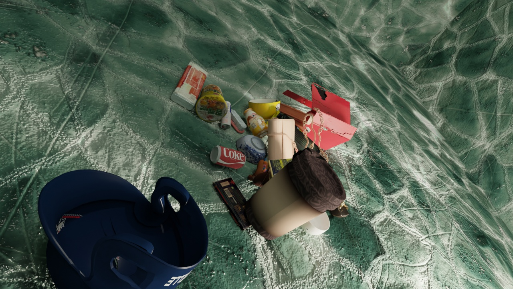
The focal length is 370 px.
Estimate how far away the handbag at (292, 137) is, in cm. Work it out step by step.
Endpoints: (265, 131), (321, 131)
Real size ≈ 18.0 cm
Size in the image = 321 - 265 = 56 px
Depth = focal length * real size / size in the image = 370 * 18.0 / 56 = 118.9 cm
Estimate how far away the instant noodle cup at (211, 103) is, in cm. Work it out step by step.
Endpoints: (211, 84), (211, 122)
Real size ≈ 12.3 cm
Size in the image = 122 - 84 = 38 px
Depth = focal length * real size / size in the image = 370 * 12.3 / 38 = 119.8 cm
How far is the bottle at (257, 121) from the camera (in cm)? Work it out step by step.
Endpoints: (247, 108), (264, 136)
Real size ≈ 11.3 cm
Size in the image = sqrt((264 - 247)^2 + (136 - 108)^2) = 33 px
Depth = focal length * real size / size in the image = 370 * 11.3 / 33 = 126.7 cm
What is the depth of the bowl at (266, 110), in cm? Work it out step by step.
Endpoints: (248, 107), (280, 107)
Real size ≈ 11.6 cm
Size in the image = 280 - 248 = 32 px
Depth = focal length * real size / size in the image = 370 * 11.6 / 32 = 134.1 cm
